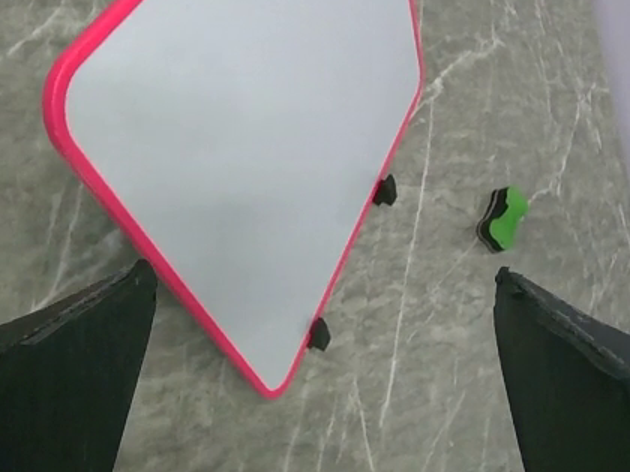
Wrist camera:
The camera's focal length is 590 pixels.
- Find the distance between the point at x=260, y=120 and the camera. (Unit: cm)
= 32.7
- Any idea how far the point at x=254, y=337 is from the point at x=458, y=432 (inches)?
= 10.6
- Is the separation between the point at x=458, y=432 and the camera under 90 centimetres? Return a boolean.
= true
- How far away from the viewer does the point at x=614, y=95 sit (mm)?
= 839
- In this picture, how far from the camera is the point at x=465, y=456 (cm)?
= 54.1
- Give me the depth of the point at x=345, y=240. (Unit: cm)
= 47.0
